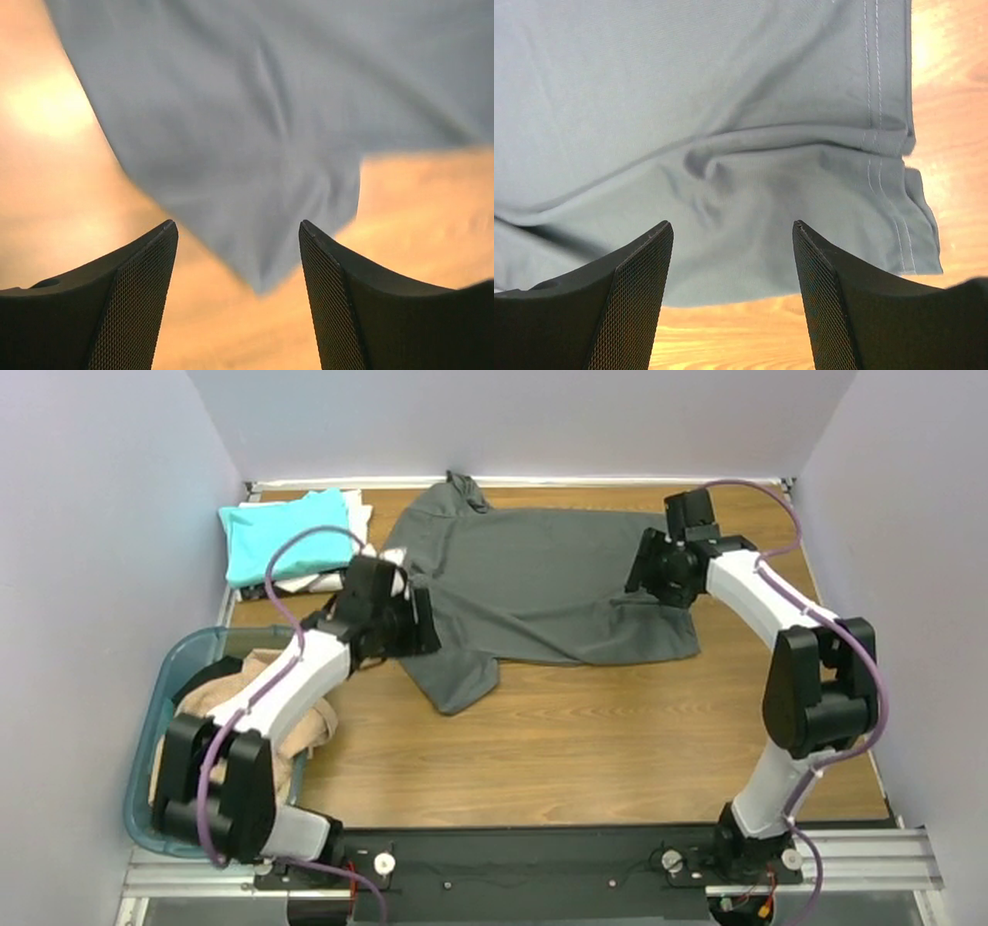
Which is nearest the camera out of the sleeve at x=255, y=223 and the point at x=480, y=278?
the sleeve at x=255, y=223
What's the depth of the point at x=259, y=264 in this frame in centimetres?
25.9 centimeters
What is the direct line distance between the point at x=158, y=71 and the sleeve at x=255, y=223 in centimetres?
13.5 centimeters
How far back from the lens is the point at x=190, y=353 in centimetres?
25.8 centimeters
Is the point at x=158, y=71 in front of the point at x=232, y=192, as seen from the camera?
yes
